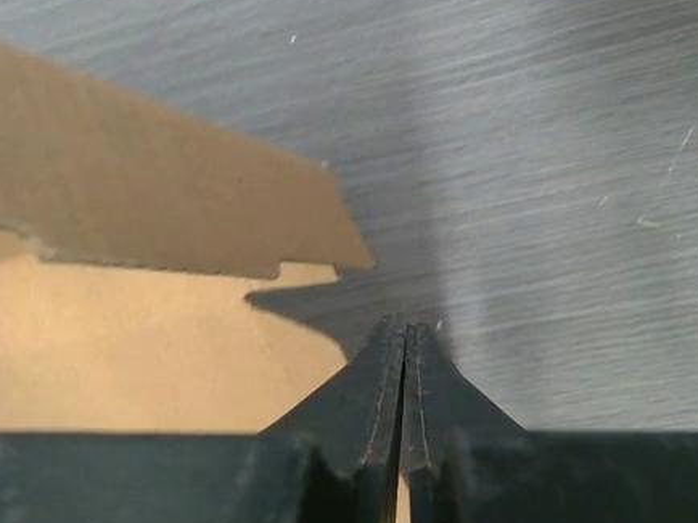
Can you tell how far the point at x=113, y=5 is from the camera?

33.9 centimetres.

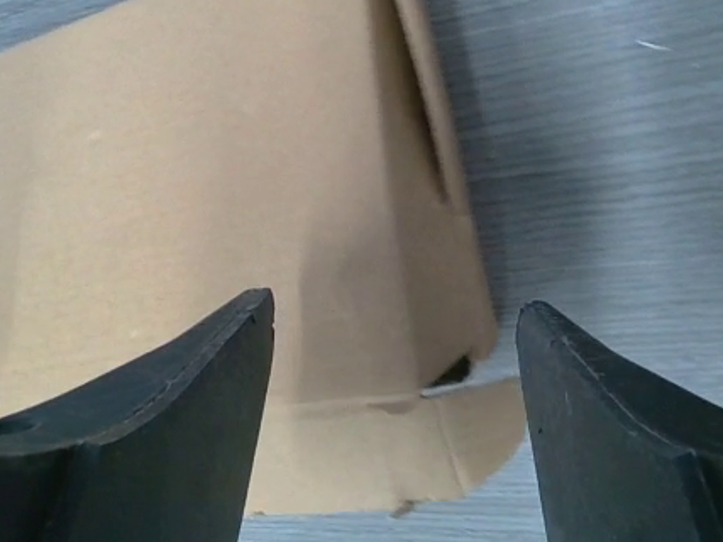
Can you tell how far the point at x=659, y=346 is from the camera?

19.8 centimetres.

